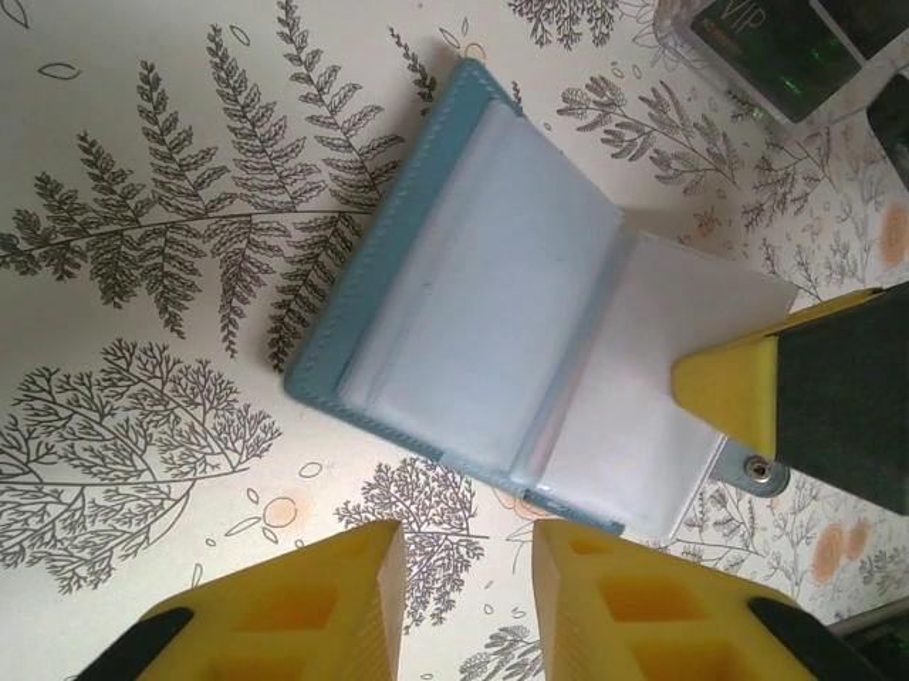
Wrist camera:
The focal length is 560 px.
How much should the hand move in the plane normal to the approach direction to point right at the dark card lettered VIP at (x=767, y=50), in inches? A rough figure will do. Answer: right by 5, then up by 3
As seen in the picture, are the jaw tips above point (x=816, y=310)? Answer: no
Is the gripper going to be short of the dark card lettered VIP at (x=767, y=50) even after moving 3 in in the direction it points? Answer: yes
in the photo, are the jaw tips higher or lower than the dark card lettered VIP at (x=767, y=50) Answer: lower
